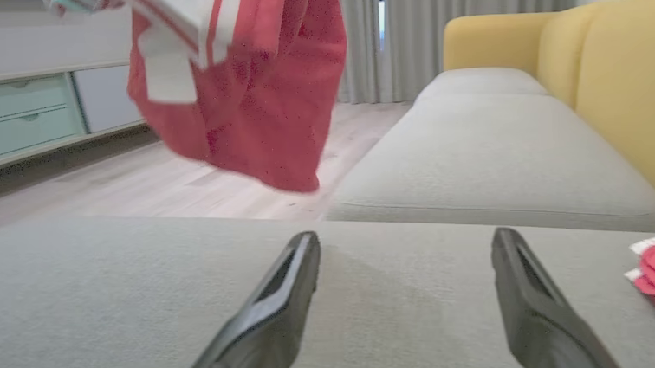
Question: How far does the surface at (414, 59) lie from the point of view of this shot? Reply in plain English.
Answer: The surface at (414, 59) has a depth from the camera of 363.1 cm.

Question: Report the depth difference of the surface at (457, 8) with respect to the surface at (463, 277). Reply in plain English.
Answer: The camera's distance to the surface at (457, 8) is greater than its distance to the surface at (463, 277) by 303.5 cm.

Question: Which has the larger depth value, the garment at (234, 37) or the surface at (477, 274)? Reply in plain English.
Answer: Between the garment at (234, 37) and the surface at (477, 274), the greater distance from the camera belongs to the surface at (477, 274).

Question: What's the z-distance of the surface at (117, 96) from the camera? Reply in plain English.
Answer: The camera sees the surface at (117, 96) at a depth of 257.0 cm.

Question: Estimate how far the surface at (477, 274) lies from the garment at (234, 37) in the physical scene. Reply in plain English.
Answer: From the garment at (234, 37) to the surface at (477, 274) it is 26.2 cm.

Question: Kindly provide the distance between the surface at (571, 150) and the surface at (463, 277). Reply in plain English.
Answer: distance from the surface at (571, 150) to the surface at (463, 277) is roughly 56.5 cm

